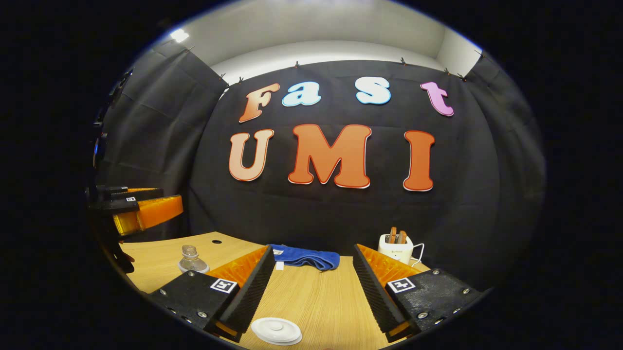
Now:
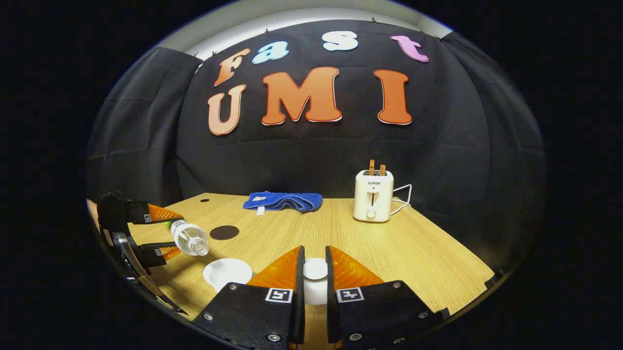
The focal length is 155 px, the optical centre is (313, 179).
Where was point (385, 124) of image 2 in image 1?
[409, 191]
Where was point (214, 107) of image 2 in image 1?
[237, 148]
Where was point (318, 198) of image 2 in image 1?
[336, 257]
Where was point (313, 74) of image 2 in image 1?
[345, 133]
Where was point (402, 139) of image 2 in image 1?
[422, 204]
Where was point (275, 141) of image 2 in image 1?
[299, 198]
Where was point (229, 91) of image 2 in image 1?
[256, 134]
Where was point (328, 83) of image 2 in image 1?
[360, 145]
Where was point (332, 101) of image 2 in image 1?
[362, 166]
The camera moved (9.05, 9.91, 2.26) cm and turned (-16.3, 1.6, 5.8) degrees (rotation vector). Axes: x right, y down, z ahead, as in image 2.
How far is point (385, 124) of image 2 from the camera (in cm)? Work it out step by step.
Match in image 1: (409, 191)
Lens distortion: too large to triangulate
Estimated depth ~ 52.2 cm
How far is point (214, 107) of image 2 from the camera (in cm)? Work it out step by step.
Match in image 1: (237, 148)
Lens distortion: too large to triangulate
Estimated depth ~ 64.5 cm
